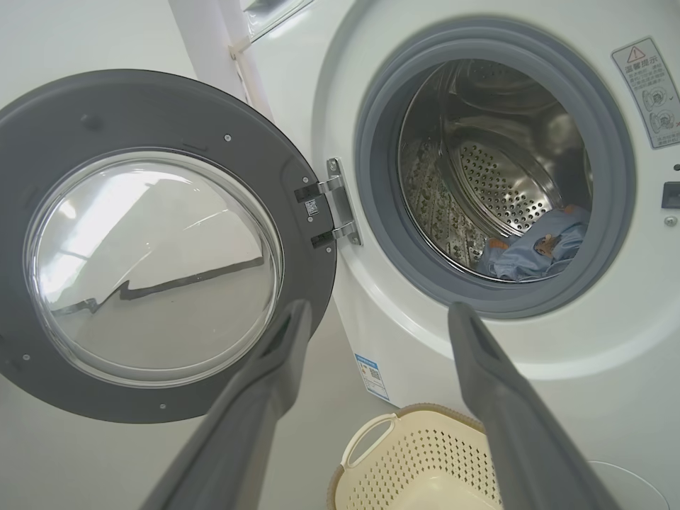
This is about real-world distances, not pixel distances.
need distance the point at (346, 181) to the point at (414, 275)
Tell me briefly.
~17.6 cm
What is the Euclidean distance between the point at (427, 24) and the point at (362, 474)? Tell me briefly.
About 58.7 cm.
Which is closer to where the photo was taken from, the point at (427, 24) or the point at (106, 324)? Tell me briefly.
Closer: the point at (427, 24)
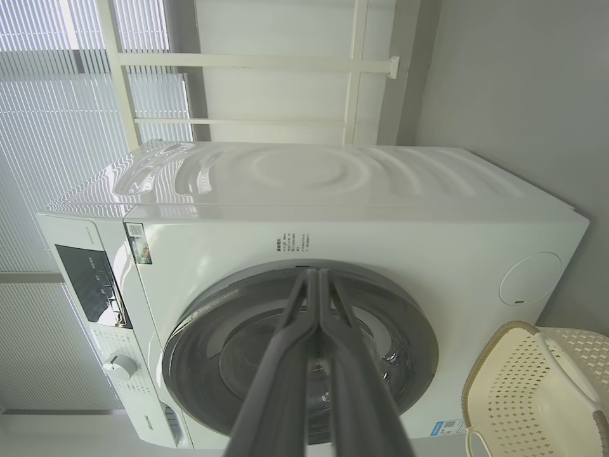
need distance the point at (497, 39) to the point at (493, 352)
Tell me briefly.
~71.7 cm
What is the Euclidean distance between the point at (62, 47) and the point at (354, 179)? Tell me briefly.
About 144.4 cm.
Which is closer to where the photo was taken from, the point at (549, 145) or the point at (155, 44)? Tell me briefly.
Closer: the point at (549, 145)
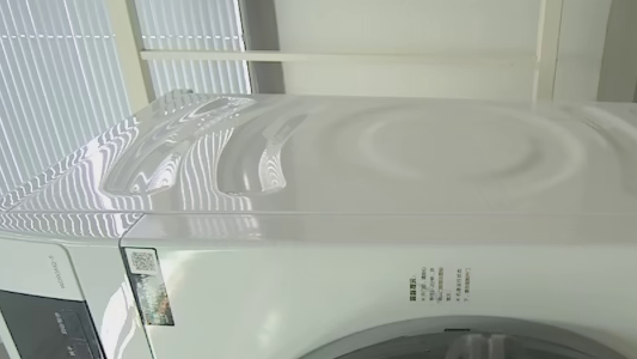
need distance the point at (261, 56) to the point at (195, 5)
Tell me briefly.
~18.9 cm
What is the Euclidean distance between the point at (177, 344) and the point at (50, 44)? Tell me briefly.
About 133.3 cm.
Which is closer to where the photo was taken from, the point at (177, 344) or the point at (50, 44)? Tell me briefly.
Closer: the point at (177, 344)
